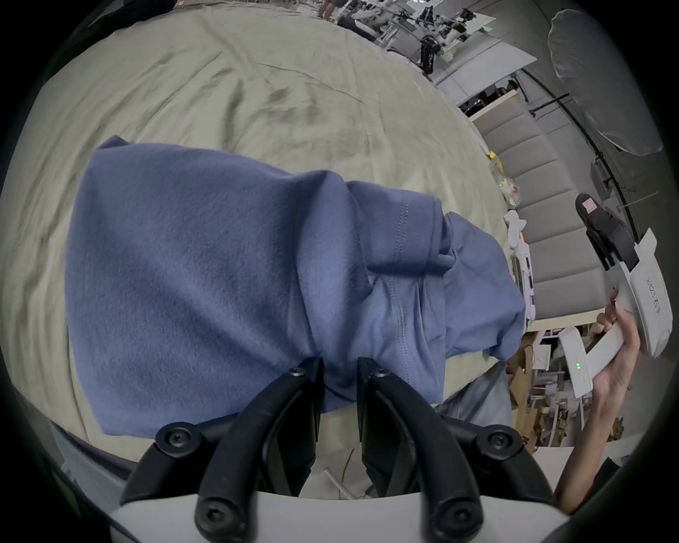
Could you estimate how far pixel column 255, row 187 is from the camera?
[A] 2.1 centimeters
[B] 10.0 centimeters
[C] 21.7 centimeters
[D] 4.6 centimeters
B
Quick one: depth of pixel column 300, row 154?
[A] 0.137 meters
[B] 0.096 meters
A
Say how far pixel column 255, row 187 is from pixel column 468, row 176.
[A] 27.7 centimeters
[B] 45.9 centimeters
B
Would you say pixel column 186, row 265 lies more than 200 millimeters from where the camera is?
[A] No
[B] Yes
A
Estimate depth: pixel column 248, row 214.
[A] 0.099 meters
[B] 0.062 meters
A
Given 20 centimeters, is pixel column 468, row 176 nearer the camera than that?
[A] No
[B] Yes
A
